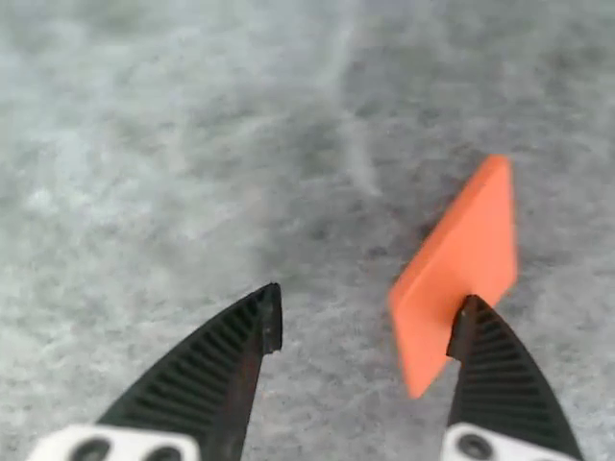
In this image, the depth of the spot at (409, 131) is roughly 0.11 m.
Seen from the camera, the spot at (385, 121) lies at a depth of 0.11 m.
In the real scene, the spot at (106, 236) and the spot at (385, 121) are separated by 0.08 m, point to point.
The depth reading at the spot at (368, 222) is 0.12 m.
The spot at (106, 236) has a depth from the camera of 0.12 m.
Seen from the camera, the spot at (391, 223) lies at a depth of 0.12 m.
